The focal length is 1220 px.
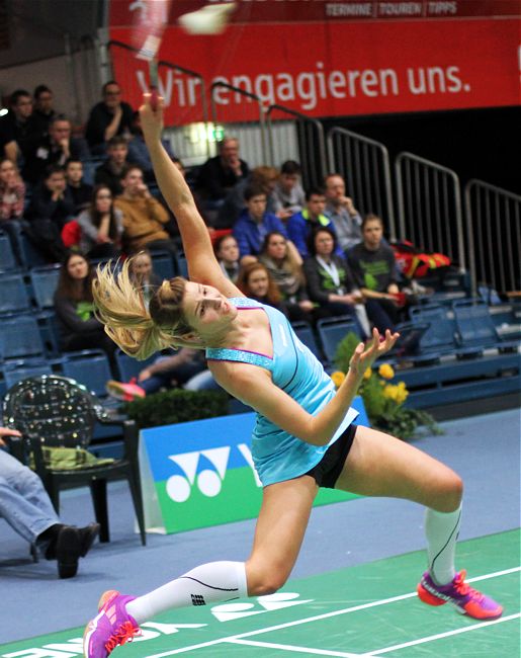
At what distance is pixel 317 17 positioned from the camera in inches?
612

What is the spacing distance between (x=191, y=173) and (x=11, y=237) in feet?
10.1

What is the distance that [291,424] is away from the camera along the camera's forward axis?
4309 millimetres

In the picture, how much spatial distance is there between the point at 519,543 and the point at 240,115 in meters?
9.28

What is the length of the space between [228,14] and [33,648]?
9041 mm

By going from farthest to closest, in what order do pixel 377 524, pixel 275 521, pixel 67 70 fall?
pixel 67 70 → pixel 377 524 → pixel 275 521

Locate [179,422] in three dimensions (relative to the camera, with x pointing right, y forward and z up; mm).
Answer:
(-582, 8750, -673)

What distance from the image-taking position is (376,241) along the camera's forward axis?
12.2 m

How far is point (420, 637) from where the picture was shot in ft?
17.2

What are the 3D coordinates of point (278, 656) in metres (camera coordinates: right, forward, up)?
(0.08, 5.11, -1.38)

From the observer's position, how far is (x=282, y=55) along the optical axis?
15.5m

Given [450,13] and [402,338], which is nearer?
[402,338]

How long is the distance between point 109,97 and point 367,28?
452cm

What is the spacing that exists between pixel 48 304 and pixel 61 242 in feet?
2.43

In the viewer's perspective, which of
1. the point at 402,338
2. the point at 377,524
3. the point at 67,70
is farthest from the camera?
the point at 67,70

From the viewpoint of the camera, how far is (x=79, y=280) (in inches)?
401

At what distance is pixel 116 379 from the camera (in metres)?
10.4

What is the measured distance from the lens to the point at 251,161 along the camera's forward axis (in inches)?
606

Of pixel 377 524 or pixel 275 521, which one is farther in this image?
pixel 377 524

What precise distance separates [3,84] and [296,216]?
4.39 meters

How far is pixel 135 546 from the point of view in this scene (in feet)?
24.7

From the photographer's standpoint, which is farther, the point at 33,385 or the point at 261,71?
the point at 261,71

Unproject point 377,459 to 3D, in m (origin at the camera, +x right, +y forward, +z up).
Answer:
(0.44, 4.60, -0.49)
